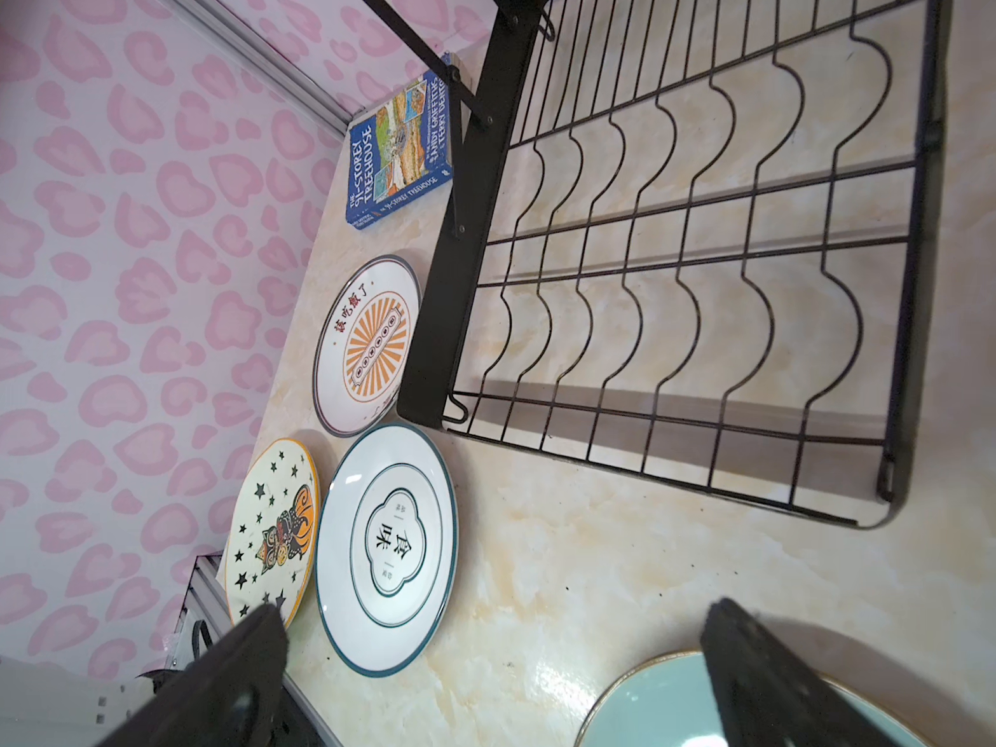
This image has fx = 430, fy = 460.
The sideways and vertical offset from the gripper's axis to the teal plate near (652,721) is 8.6 centimetres right and 15.9 centimetres down.
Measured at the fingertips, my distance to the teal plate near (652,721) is 19.1 centimetres.
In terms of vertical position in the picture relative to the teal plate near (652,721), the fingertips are further up.
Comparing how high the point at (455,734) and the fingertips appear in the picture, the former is lower.
